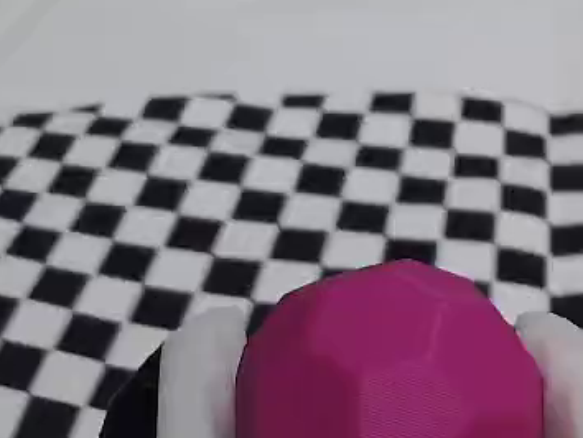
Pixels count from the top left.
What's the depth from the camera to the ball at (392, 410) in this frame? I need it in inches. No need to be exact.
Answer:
Approx. 4 inches.
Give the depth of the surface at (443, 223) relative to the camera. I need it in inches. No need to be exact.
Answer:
Approx. 13 inches.
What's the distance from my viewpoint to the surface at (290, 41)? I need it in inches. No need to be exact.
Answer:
Approx. 18 inches.
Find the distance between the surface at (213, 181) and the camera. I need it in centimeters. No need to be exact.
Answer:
Approx. 36 centimeters.
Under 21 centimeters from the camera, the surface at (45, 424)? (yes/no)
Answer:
No.
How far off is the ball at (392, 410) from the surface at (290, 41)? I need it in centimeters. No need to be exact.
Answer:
Approx. 38 centimeters.
